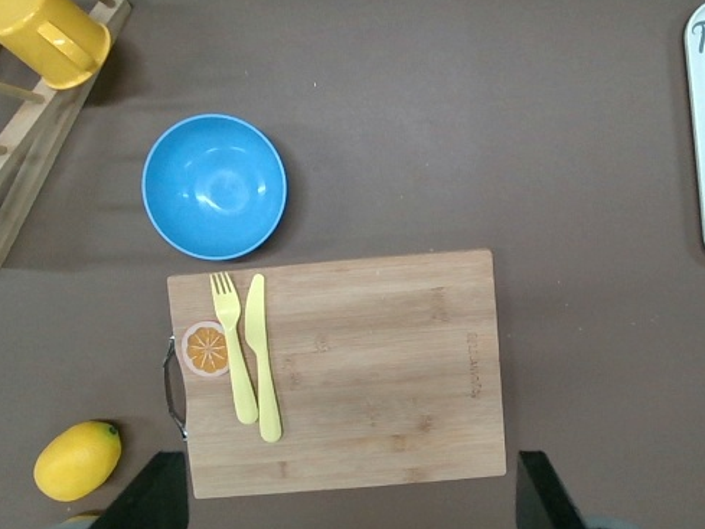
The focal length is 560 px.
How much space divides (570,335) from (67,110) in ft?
1.809

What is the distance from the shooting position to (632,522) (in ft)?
1.906

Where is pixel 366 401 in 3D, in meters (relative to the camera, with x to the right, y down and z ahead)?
(0.015, 0.140, 0.575)

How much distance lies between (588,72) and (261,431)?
492 mm

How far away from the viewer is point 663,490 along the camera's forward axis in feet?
1.889

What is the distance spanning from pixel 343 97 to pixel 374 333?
0.240 meters

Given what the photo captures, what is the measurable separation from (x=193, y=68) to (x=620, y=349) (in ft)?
1.715

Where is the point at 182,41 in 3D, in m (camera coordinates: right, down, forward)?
(-0.170, -0.224, 0.564)

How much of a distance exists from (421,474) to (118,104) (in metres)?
0.489

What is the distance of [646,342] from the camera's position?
0.562 meters

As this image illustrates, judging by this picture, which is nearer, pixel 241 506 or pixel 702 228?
pixel 702 228

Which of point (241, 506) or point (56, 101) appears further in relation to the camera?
point (241, 506)

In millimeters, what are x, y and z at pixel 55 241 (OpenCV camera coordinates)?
(-306, -24, 593)

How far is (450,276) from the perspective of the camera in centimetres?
55.6

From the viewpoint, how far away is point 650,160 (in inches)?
21.43

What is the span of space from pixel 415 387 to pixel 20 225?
1.430 ft

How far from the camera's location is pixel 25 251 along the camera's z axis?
596 mm

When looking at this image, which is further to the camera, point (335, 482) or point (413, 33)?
point (335, 482)

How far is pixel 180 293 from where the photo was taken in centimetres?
57.7

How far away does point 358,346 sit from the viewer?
57.0 cm

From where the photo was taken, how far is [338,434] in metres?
0.581
